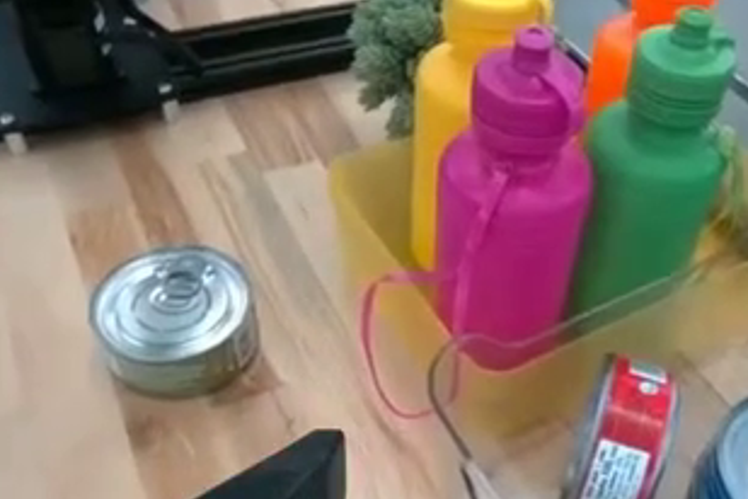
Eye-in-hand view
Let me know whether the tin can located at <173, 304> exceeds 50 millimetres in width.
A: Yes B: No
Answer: A
